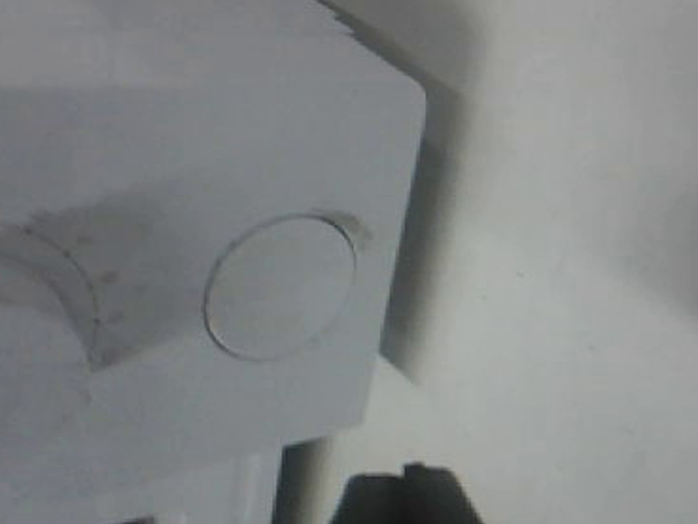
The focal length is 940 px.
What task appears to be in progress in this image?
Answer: The camera appears to be viewing a grey panel at close range, but no specific task is evident.
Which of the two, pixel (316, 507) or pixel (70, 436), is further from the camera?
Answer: pixel (316, 507)
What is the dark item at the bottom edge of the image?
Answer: Probably part of the gripper
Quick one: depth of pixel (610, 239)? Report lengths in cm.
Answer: approximately 18.2 cm
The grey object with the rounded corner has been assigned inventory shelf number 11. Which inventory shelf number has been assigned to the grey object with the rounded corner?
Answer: Shelf number 11
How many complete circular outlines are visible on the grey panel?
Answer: One
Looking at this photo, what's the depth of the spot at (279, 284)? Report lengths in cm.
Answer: approximately 20.3 cm
